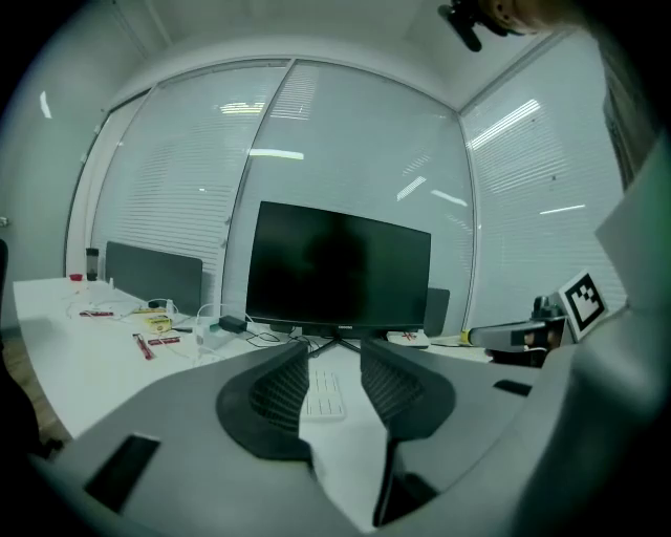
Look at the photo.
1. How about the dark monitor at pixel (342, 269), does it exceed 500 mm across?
No.
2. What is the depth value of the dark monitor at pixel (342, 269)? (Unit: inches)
18.8 in.
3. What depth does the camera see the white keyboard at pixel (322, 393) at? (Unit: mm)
It's roughly 280 mm from the lens.
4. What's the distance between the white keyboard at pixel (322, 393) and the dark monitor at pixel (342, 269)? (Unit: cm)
I'd say 33.1 cm.
